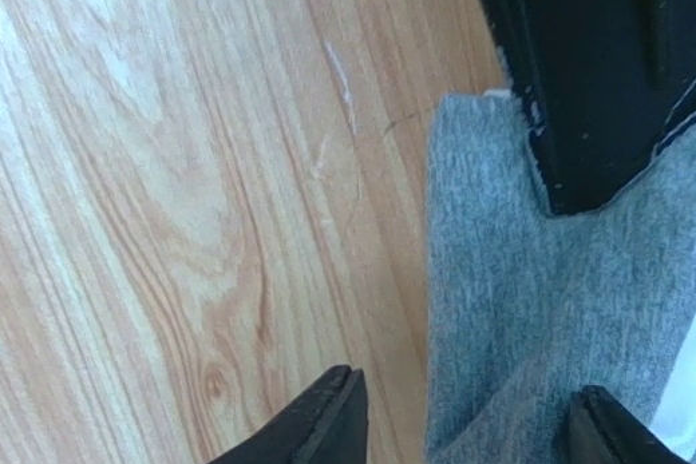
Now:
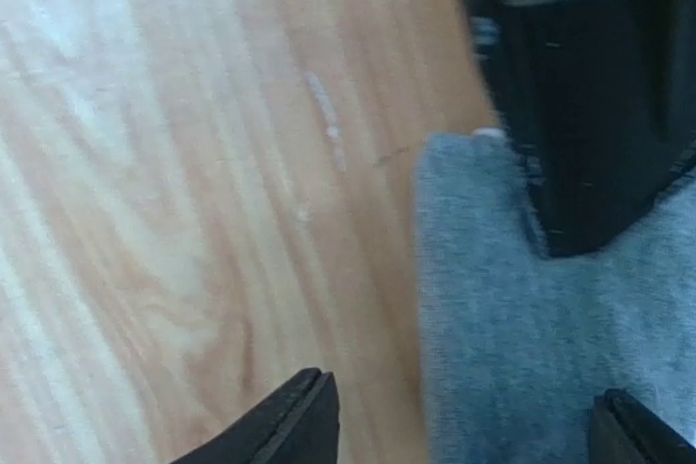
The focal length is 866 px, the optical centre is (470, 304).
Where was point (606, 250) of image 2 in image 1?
[606, 207]
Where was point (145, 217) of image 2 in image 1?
[171, 170]
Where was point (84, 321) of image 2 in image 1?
[112, 267]
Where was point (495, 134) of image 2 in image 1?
[501, 94]
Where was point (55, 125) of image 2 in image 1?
[92, 82]
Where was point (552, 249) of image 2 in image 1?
[554, 205]
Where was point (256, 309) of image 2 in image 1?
[272, 261]
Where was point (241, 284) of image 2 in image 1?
[259, 236]
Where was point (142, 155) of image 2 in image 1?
[171, 113]
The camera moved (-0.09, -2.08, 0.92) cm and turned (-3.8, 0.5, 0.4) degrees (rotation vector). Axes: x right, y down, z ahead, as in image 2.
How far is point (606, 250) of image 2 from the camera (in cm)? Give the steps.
Match in image 1: (606, 207)
Lens distortion: small
With the camera's turn undone = (606, 207) rotated by (3.8, -0.5, -0.4) degrees = (599, 148)
Disparity in y = 148 - 250 = -102 px
Pixels from centre = 148 - 304 = -156 px
Depth = (focal length * move down - pixels from centre * move ahead) / disparity = (866 * (-2.08) - (-156) * 0.92) / (-102) = (-1801.28 - (-143.52)) / (-102) = -1657.76 / (-102) = 16.3 cm
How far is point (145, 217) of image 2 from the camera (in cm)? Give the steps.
Match in image 1: (171, 170)
Lens distortion: small
With the camera's turn undone = (171, 170) rotated by (3.8, -0.5, -0.4) degrees = (158, 112)
Disparity in y = 112 - 217 = -105 px
Pixels from centre = 112 - 304 = -192 px
Depth = (focal length * move down - pixels from centre * move ahead) / disparity = (866 * (-2.08) - (-192) * 0.92) / (-105) = (-1801.28 - (-176.64)) / (-105) = -1624.64 / (-105) = 15.5 cm
